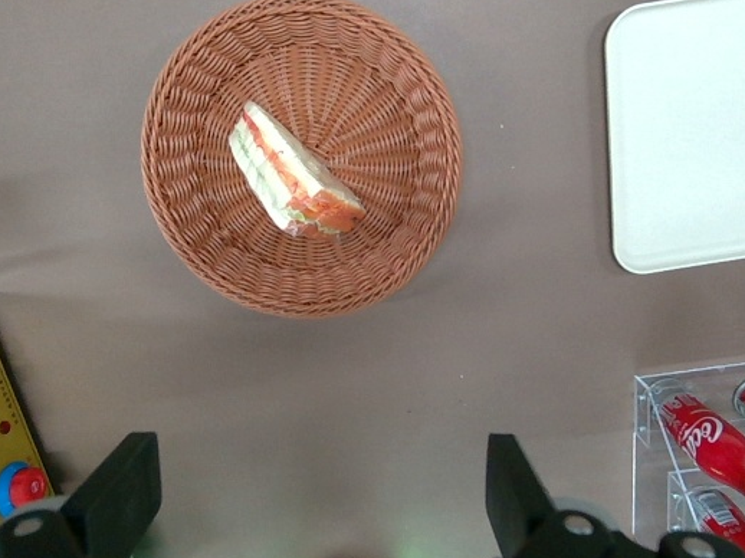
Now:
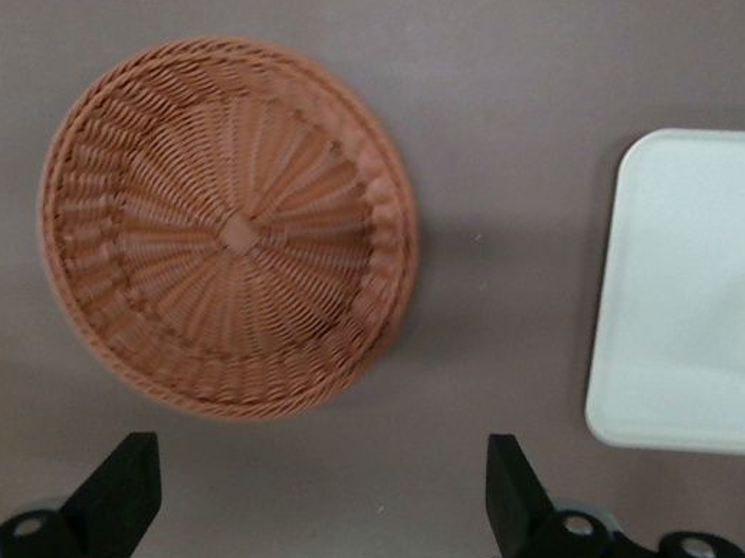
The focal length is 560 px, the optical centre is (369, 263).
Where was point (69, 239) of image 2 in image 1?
[170, 193]
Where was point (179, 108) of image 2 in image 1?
[238, 67]
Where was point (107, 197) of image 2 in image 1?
[190, 155]
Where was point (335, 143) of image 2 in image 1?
[374, 69]
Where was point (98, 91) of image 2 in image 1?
[177, 61]
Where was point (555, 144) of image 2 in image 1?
[550, 35]
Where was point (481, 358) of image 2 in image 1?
[521, 228]
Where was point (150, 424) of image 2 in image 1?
[256, 347]
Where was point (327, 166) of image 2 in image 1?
[370, 90]
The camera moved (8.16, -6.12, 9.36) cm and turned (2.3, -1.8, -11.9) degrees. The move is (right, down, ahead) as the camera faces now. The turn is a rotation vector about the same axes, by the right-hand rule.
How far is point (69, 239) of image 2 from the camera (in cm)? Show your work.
Same point in image 1: (170, 193)
Lens distortion: small
Without the rotation = (170, 193) rotated by (-2.3, 1.8, 11.9) degrees = (207, 179)
Parallax in x = 207 - 69 = 138 px
Pixels from centre = 207 - 369 = -162 px
Depth = (focal length * move right - pixels from centre * move ahead) / parallax = (560 * 8.16 - (-162) * 9.36) / 138 = (4569.6 - (-1516.32)) / 138 = 6085.92 / 138 = 44.1 cm
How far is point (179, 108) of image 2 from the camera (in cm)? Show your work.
Same point in image 1: (238, 67)
Lens distortion: small
Without the rotation = (238, 67) rotated by (-2.3, 1.8, 11.9) degrees = (298, 72)
Parallax in x = 298 - 179 = 119 px
Pixels from centre = 298 - 369 = -71 px
Depth = (focal length * move right - pixels from centre * move ahead) / parallax = (560 * 8.16 - (-71) * 9.36) / 119 = (4569.6 - (-664.56)) / 119 = 5234.16 / 119 = 44.0 cm
